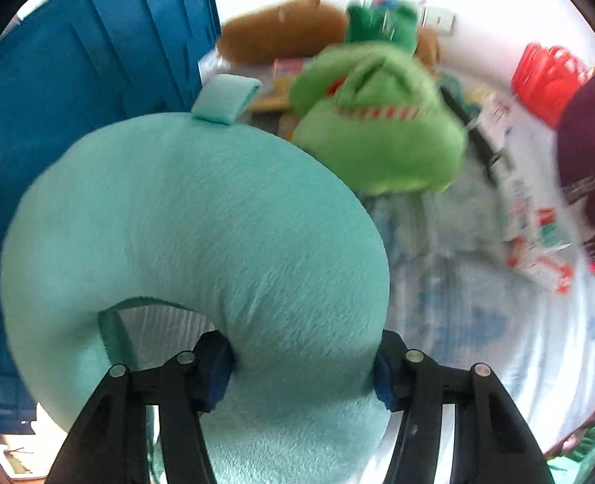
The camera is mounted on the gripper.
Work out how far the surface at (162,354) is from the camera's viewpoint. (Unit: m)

0.223m

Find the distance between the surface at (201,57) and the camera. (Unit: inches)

10.3in

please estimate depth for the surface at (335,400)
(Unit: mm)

81mm

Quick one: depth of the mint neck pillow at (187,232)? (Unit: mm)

83mm

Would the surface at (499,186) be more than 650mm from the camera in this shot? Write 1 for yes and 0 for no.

0

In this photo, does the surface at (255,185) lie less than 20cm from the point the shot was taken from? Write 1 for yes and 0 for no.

1

